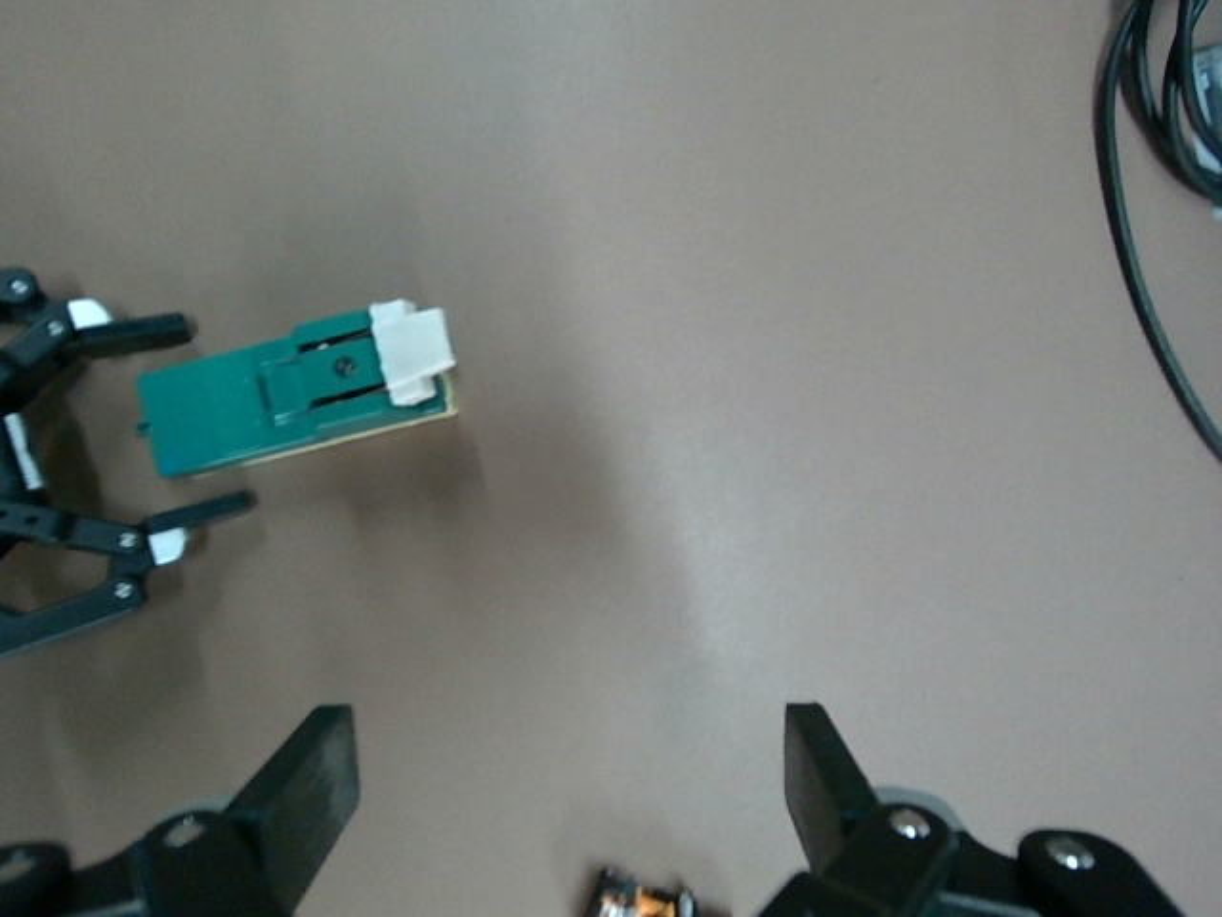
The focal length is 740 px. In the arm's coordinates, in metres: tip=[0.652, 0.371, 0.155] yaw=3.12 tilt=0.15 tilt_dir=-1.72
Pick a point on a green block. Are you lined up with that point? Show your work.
Green block: pixel (308, 390)
Spot straight below the gripper: (581, 606)
Error right in the image ≈ -0.103 m
Error up in the image ≈ 0.091 m
Image right, in the arm's axes = (cos(yaw), sin(yaw)) = (cos(3.12), sin(3.12)) = (-1.000, 0.022)
Image up, in the arm's axes = (-sin(yaw), cos(yaw)) = (-0.022, -1.000)
Move = error right * image right + error up * image up = -0.103 * (-1.000, 0.022) + 0.091 * (-0.022, -1.000) = (0.101, -0.093) m
Target = tip + move = (0.652, 0.371) + (0.101, -0.093) = (0.753, 0.278) m
Length of the move = sqrt(0.101^2 + (-0.093)^2) = 0.137 m
Lined up (within 0.02 m)? 0.137 >= 0.02, so no
